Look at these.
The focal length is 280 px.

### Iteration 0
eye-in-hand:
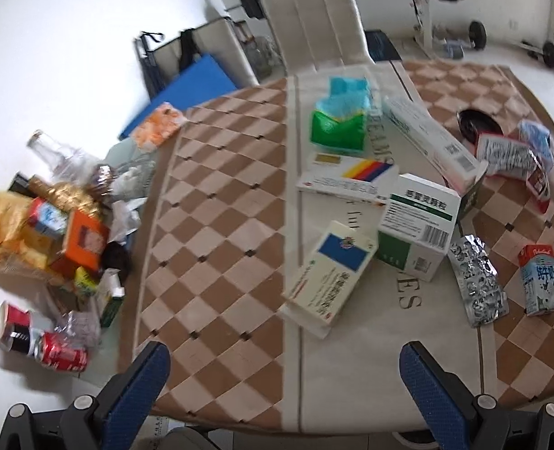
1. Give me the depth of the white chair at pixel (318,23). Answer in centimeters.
94.8 cm.

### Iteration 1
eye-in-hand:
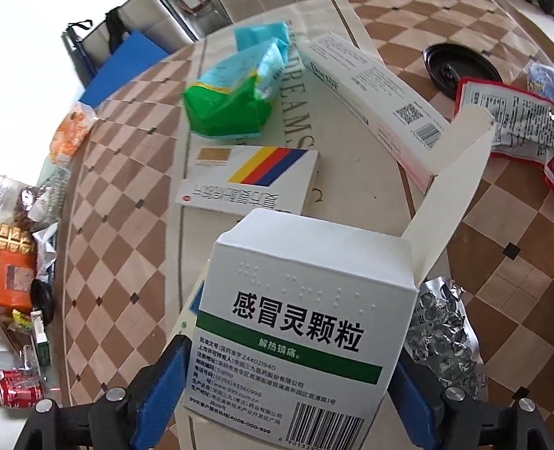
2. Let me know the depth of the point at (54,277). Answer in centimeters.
35.8 cm.
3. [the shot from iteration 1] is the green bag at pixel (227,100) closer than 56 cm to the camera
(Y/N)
Y.
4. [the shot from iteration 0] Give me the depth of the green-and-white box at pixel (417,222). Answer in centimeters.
26.0 cm.
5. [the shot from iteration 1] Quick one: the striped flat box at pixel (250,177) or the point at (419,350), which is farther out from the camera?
The striped flat box at pixel (250,177).
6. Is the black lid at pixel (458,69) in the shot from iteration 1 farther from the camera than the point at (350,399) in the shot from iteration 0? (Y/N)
N.
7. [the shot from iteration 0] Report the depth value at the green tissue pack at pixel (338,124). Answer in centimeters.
41.0 cm.
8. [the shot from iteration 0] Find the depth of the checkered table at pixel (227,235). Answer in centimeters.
41.5 cm.
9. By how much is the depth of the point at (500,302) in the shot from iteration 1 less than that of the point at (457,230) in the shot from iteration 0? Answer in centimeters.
16.0 cm.
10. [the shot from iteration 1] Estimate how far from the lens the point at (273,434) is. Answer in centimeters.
8.2 cm.
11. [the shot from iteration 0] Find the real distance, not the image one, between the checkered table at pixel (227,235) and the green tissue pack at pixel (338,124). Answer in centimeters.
24.2 cm.
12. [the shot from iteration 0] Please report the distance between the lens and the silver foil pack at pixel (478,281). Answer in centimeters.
26.2 cm.
